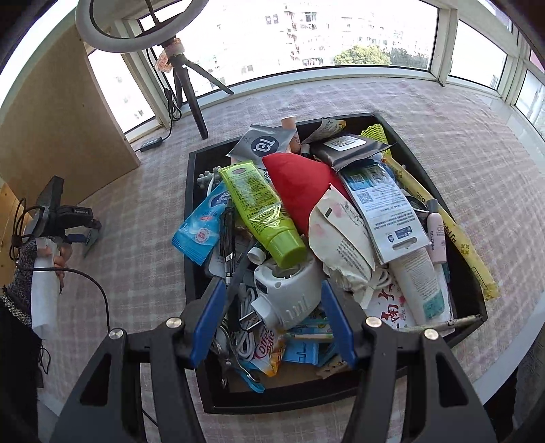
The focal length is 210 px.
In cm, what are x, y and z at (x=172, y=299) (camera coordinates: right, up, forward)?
(-13.4, -9.5, 24.6)

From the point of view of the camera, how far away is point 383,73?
40.4 centimetres

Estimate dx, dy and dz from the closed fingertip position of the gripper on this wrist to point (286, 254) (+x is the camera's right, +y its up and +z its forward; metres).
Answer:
(0.009, 0.017, 0.025)

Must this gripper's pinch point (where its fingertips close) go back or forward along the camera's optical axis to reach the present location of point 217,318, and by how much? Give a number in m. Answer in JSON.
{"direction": "back", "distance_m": 0.037}

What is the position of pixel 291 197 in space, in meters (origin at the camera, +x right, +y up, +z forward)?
(0.015, 0.025, 0.172)

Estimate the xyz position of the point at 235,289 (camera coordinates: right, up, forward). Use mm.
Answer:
(-36, -59, 189)

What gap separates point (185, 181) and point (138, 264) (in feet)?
0.52

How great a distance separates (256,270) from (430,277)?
16.1 cm

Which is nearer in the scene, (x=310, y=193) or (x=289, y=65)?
(x=310, y=193)

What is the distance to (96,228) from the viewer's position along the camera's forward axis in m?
0.31

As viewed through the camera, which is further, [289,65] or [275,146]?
[289,65]

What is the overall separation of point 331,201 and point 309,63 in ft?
1.55

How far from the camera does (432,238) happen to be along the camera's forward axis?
6.67 inches

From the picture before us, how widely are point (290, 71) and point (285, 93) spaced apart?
90mm

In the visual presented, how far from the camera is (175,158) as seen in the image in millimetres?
369

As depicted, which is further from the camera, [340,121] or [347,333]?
[340,121]

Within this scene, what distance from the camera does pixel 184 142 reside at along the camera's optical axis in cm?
38.8

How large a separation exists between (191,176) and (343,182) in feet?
0.66

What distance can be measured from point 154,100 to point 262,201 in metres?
0.40

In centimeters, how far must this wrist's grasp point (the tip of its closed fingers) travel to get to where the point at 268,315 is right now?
4.0

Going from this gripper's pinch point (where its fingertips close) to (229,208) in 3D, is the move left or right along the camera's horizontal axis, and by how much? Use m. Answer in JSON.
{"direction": "left", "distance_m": 0.043}

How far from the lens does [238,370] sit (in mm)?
178

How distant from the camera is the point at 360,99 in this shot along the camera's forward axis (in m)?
0.37

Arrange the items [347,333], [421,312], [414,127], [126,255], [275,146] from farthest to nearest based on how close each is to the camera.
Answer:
[414,127]
[126,255]
[275,146]
[421,312]
[347,333]

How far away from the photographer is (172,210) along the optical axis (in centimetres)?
31.0

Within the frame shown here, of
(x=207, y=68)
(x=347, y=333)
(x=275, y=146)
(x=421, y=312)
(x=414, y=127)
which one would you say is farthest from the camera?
(x=207, y=68)

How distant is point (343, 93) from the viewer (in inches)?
15.22
